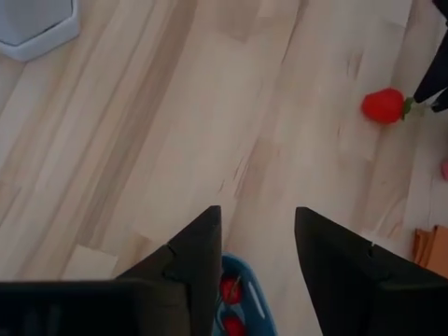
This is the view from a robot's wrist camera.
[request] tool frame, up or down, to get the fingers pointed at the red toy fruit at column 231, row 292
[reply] down
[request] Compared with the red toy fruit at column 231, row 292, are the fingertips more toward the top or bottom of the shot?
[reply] top
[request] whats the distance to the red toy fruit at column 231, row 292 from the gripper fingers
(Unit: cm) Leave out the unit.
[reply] 18
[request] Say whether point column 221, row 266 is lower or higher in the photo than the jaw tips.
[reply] lower
